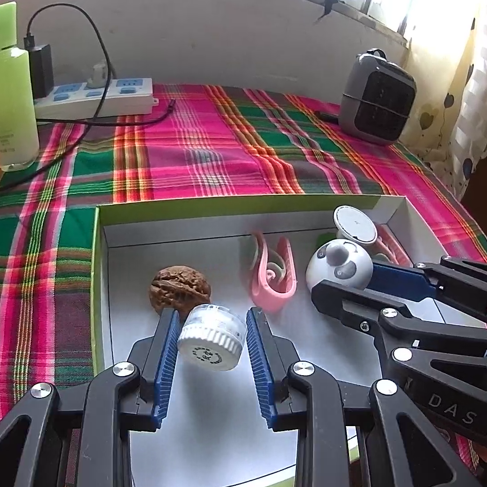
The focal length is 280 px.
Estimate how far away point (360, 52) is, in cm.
44.4
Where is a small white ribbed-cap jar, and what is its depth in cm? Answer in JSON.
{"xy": [211, 338], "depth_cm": 10.1}
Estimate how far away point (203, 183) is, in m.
0.216
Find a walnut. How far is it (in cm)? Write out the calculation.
Position in the image: (179, 289)
Edges: (154, 308), (202, 274)
Size in pixels = √((202 − 154)² + (308 − 274)²) = 59 px
True size ≈ 2.9 cm
Depth = focal length × true size / size in pixels = 280 × 2.9 / 59 = 13.8 cm
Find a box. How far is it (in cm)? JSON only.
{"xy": [97, 264], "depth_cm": 12.4}
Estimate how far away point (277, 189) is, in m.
0.228
